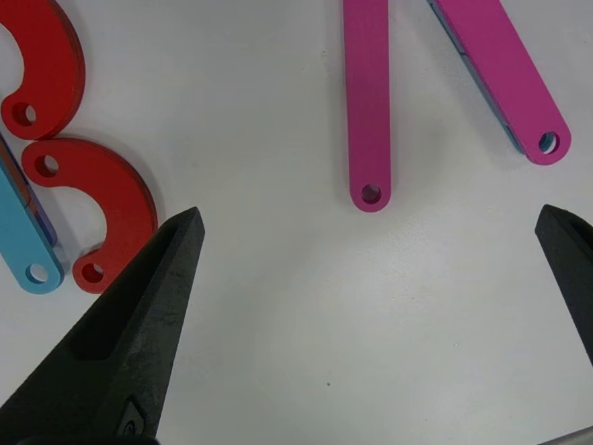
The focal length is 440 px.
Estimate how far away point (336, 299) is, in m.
0.215
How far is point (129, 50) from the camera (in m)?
0.180
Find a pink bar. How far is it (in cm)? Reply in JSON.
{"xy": [364, 142], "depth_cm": 18.7}
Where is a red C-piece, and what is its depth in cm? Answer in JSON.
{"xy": [92, 170], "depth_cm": 18.8}
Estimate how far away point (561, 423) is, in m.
0.241
